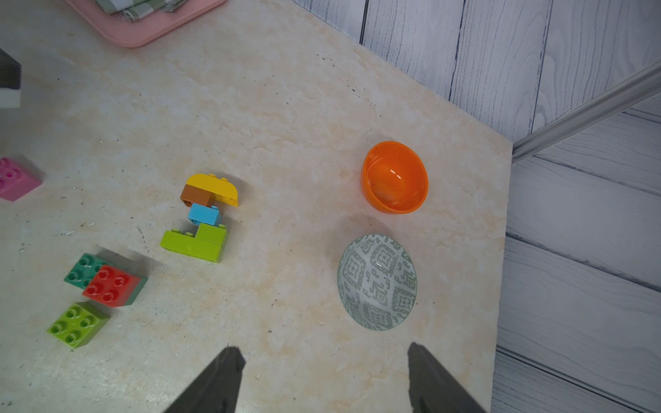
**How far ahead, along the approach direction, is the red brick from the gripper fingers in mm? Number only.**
123

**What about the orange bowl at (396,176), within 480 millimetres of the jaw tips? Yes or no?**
yes

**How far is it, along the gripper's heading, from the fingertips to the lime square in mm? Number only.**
105

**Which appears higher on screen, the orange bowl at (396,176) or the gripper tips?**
the orange bowl at (396,176)

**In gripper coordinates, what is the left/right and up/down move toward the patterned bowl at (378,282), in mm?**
75 to the right, 144 down

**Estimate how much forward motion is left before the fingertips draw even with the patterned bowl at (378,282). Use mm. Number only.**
208

